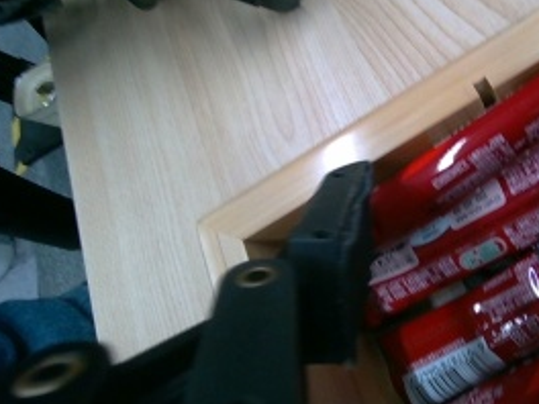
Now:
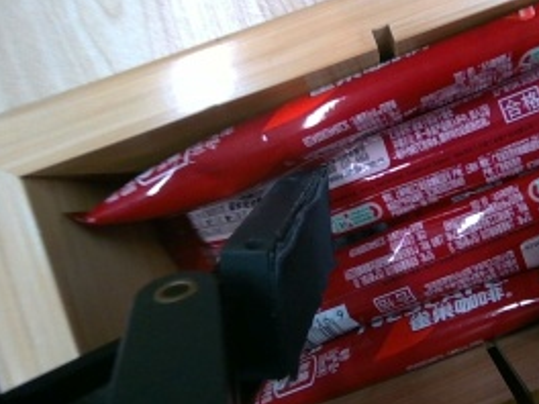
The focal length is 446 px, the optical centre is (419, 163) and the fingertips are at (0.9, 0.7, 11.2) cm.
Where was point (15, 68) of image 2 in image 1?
[229, 190]
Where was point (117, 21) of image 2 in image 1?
[292, 141]
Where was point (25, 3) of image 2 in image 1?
[235, 143]
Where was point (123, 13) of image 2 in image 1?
[295, 134]
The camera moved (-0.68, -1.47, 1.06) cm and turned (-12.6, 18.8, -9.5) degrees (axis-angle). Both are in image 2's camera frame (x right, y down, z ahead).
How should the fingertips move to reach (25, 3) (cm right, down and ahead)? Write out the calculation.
Match in image 1: (235, 143)
Lens distortion: small, but there's too little parallax to triangulate reliably
Depth ≈ 15.3 cm
Right of the camera ≈ -13.7 cm
Down from the camera ≈ -5.6 cm
Offset = (right, down, depth) − fingertips = (-13.7, -5.6, 15.3) − (0.9, 0.7, 11.2) = (-14.6, -6.3, 4.1) cm
Between the fingers? no
